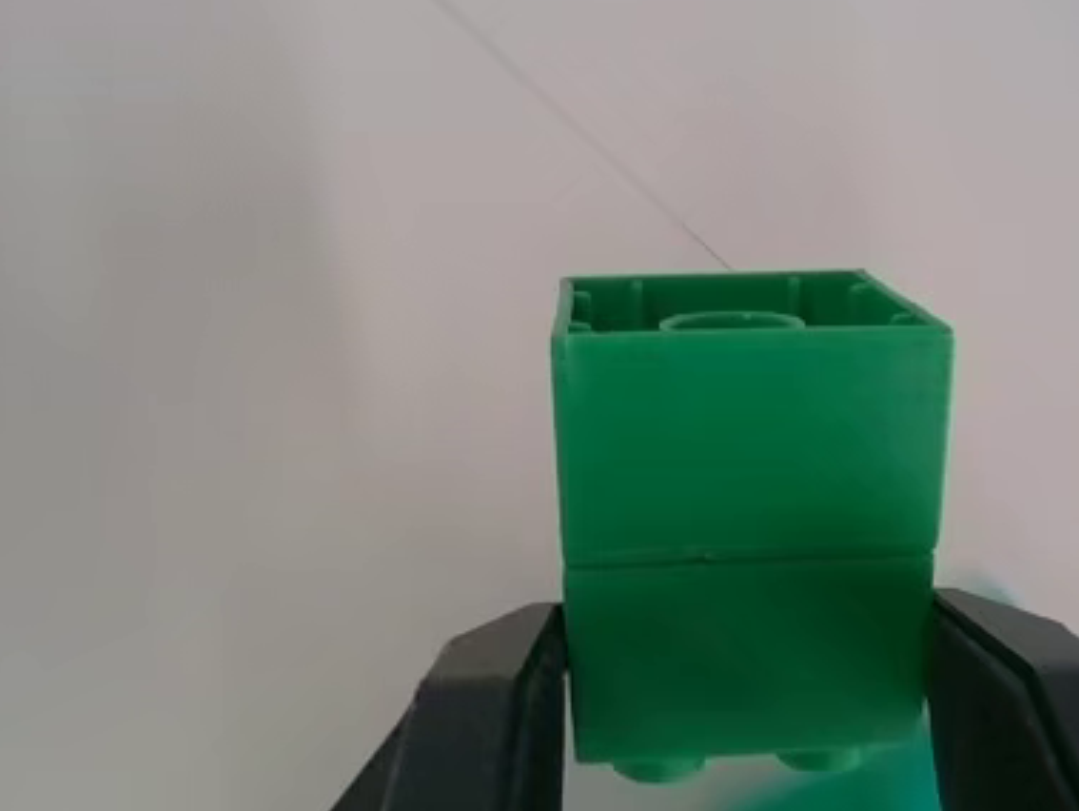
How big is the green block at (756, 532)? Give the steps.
Real span ≈ 4.4 cm
Edge pixels: (750, 274), (762, 750)
Apparent span = sqrt((762 - 750)^2 + (750 - 274)^2) = 476 px
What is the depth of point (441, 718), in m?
0.074
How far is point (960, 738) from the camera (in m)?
0.088
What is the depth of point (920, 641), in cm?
9.8
